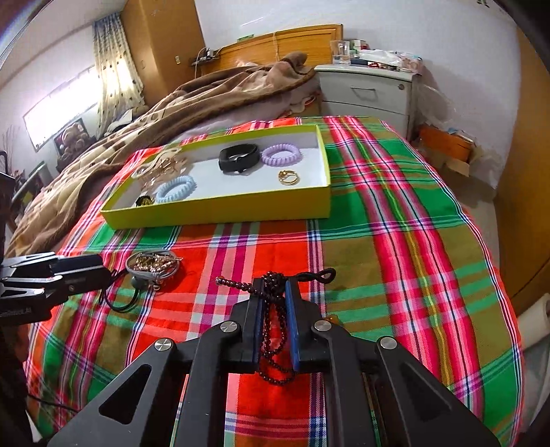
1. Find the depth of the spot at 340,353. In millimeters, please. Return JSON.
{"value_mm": 60}
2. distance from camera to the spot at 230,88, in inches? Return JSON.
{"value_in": 38.5}
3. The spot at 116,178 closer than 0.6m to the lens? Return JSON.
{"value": true}
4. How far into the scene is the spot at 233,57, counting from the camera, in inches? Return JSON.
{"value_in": 53.0}
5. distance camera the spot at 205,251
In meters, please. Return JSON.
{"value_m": 0.178}
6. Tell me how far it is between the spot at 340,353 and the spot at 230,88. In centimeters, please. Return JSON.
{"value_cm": 123.2}
